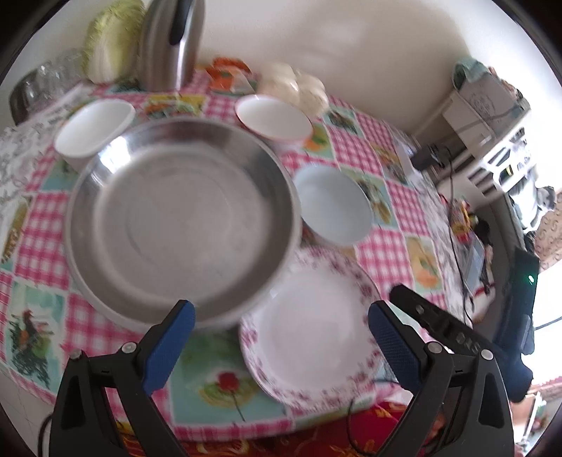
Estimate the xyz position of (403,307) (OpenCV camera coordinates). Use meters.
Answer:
(0.101, 0.053, 0.151)

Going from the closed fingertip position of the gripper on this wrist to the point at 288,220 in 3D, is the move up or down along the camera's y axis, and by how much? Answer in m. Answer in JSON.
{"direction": "up", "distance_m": 0.055}

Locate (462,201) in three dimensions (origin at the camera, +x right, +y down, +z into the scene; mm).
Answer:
(606, -135, 519)

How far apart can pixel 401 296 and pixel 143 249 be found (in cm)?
23.3

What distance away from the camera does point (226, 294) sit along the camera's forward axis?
0.182 meters

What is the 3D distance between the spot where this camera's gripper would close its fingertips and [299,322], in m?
0.111

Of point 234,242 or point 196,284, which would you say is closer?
point 196,284

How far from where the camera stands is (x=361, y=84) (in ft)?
1.610

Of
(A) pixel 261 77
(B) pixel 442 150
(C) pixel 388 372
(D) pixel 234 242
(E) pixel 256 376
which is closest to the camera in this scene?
(E) pixel 256 376

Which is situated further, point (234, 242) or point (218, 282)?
point (234, 242)

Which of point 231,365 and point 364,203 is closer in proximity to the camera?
point 231,365

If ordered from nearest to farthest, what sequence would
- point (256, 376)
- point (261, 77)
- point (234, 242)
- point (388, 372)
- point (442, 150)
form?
point (256, 376) → point (234, 242) → point (388, 372) → point (261, 77) → point (442, 150)

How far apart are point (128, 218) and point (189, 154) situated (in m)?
0.101

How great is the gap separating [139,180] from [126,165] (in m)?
0.028

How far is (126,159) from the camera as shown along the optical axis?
7.33 inches

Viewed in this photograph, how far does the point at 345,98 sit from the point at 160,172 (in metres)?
0.600

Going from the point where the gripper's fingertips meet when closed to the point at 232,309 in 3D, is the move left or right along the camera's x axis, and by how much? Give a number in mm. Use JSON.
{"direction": "left", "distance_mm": 35}

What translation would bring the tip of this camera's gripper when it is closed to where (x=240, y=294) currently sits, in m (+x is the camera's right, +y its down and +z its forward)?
(-0.034, 0.010, 0.046)

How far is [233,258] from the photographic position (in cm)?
20.5

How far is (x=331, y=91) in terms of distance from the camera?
0.521m

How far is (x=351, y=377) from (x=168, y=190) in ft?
0.971

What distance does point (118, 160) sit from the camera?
17.5 cm

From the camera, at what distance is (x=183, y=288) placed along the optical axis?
174 mm

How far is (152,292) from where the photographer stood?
162mm

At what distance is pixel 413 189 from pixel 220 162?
17.82 inches

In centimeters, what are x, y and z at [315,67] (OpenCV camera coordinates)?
(9.9, -48.3, 44.7)

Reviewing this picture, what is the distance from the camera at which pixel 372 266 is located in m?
0.302
